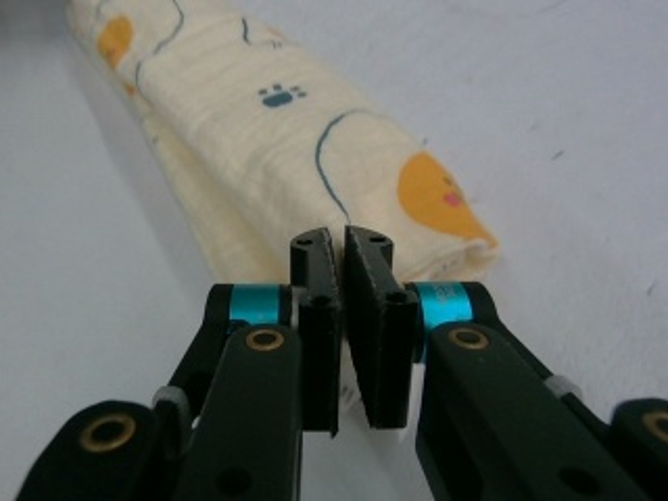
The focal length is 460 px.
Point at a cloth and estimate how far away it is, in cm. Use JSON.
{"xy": [289, 159], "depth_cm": 14.8}
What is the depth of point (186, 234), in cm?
17.3
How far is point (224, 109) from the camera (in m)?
0.174
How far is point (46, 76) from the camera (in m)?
0.265
